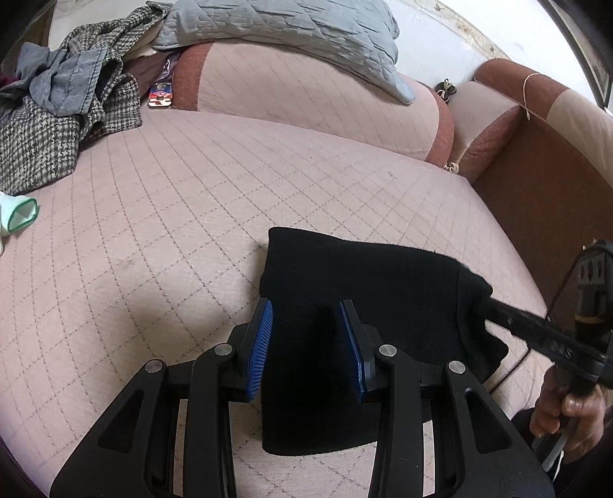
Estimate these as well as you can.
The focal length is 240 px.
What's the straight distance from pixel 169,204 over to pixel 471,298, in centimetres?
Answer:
Roughly 31.4 centimetres in a straight line.
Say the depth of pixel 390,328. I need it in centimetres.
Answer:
Depth: 14.3 centimetres.
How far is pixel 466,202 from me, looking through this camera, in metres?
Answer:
About 0.468 metres.
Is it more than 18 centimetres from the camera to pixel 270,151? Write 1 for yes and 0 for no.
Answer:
1
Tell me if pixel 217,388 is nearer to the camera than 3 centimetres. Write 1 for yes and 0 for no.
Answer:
0
